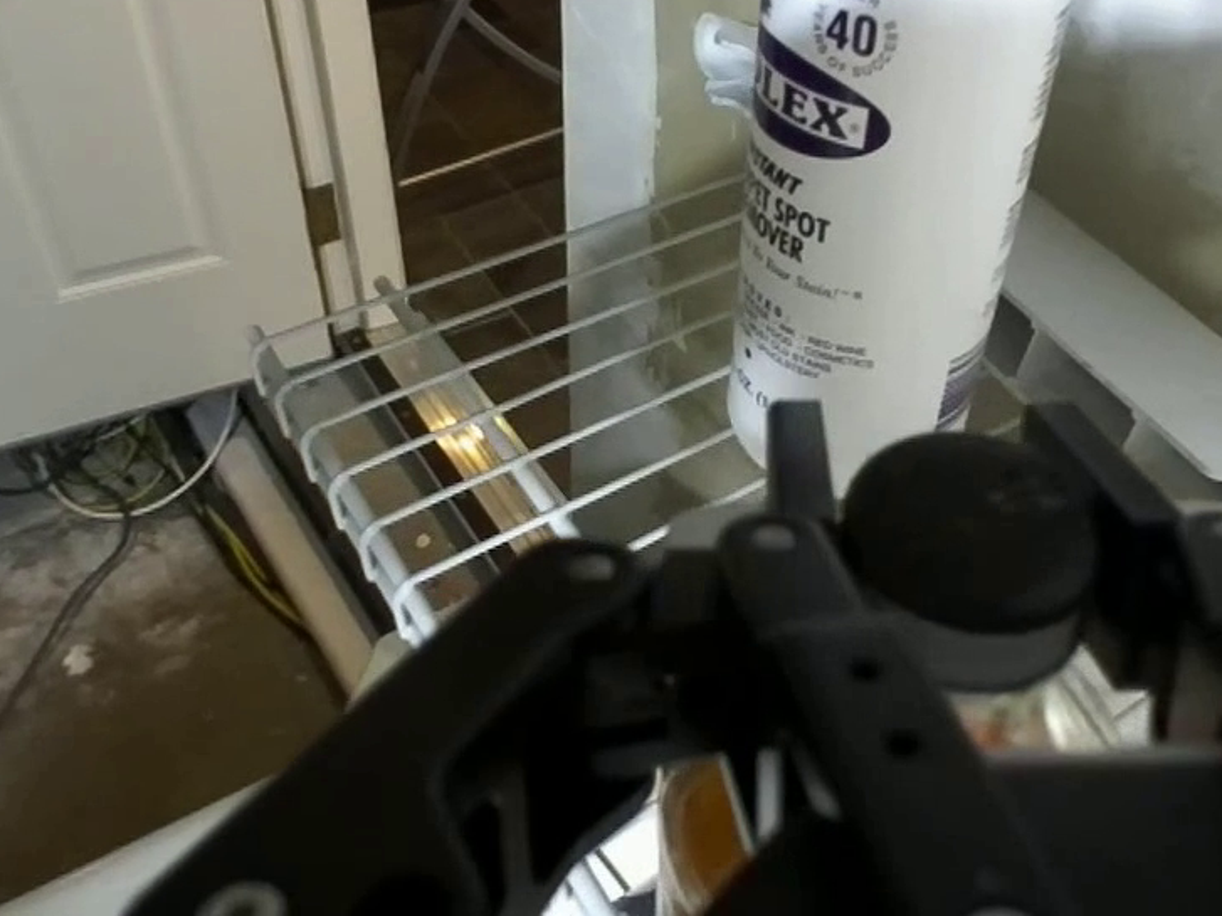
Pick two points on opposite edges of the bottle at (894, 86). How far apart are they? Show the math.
Physical size: about 7.4 cm
Edge pixels: (756, 74), (1045, 101)
Apparent size = sqrt((1045 - 756)^2 + (101 - 74)^2) = 290 px
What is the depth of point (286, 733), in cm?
155.3
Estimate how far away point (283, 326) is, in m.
1.786
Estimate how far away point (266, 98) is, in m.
1.569
